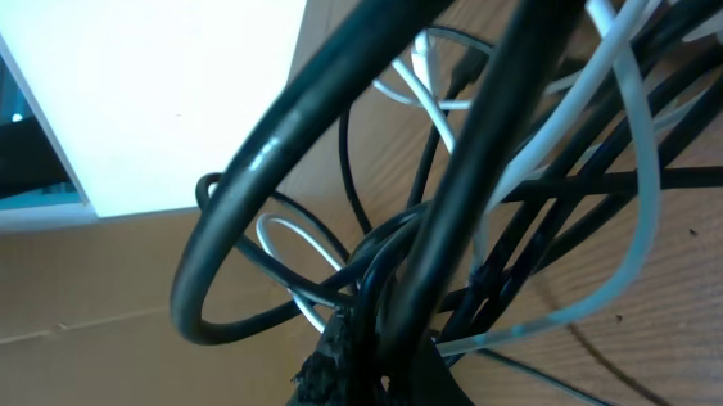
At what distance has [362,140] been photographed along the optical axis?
42.8cm

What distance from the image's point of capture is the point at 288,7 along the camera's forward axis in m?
0.538

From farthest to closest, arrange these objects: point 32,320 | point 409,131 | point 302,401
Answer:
point 32,320 → point 409,131 → point 302,401

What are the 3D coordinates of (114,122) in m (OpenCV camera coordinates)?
(-0.392, -0.128, 0.657)

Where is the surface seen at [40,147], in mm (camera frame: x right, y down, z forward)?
(-564, -98, 724)

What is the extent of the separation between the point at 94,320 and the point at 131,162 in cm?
32.8

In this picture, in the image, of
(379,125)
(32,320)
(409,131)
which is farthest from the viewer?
(32,320)

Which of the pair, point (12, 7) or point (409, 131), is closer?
point (409, 131)

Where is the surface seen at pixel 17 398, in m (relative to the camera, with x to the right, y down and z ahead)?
(-0.604, 0.344, 0.733)

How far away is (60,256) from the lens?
2.778ft

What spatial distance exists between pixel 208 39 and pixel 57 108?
0.258 meters

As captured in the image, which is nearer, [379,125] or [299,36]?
[379,125]

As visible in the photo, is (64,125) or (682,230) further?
(64,125)

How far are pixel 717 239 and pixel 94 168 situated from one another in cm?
86.2

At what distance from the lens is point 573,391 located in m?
0.217

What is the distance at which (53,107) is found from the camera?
1.964ft

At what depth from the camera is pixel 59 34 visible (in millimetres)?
497

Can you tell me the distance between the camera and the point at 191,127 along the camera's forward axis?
0.715 metres

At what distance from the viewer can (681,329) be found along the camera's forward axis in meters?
0.166

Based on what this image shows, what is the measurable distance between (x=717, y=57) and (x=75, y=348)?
0.985 metres

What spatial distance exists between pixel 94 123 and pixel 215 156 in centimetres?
21.1

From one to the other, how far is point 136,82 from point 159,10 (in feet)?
0.453

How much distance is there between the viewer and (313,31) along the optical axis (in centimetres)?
52.6
